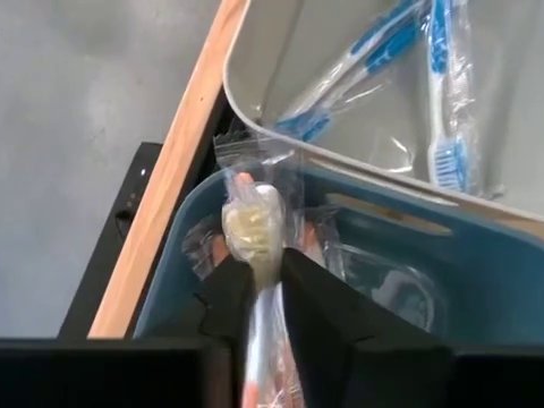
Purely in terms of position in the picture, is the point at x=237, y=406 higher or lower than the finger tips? lower
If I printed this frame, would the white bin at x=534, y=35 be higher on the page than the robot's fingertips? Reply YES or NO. YES
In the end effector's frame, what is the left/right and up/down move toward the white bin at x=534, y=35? 6.0 inches right / 3.0 inches up
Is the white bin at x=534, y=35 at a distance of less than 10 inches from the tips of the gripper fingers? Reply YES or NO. YES
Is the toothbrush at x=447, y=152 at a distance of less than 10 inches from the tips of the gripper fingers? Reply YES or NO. YES
